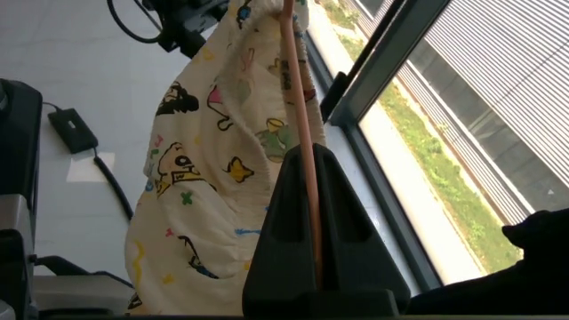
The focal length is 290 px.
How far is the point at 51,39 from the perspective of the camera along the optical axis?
1247 mm

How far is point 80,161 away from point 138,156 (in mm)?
182

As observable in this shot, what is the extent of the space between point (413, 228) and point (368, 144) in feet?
1.49

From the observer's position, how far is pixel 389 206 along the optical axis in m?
1.22

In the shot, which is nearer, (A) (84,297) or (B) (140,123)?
(A) (84,297)

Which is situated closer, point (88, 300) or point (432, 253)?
point (88, 300)

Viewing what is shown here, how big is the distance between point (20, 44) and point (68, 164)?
0.65 metres

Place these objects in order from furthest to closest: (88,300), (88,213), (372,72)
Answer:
(372,72), (88,213), (88,300)

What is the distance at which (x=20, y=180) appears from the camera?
354mm

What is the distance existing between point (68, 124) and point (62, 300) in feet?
2.19

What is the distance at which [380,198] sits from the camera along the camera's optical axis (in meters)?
1.25

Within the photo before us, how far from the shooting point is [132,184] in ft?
3.27

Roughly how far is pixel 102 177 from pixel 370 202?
104.2cm

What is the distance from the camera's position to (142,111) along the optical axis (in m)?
1.18

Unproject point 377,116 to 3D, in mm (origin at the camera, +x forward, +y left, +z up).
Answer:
(1439, -477, 222)

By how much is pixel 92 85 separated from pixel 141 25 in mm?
499

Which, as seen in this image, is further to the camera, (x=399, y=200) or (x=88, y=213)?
(x=399, y=200)

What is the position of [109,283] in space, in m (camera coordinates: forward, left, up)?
(0.659, 0.398, -0.284)

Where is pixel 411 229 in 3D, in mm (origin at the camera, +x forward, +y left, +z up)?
(1175, -530, -285)

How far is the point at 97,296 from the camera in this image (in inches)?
24.97

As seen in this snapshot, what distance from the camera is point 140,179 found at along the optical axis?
1.02 meters

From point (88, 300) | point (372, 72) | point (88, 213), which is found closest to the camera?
point (88, 300)

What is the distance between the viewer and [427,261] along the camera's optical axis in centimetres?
110.5
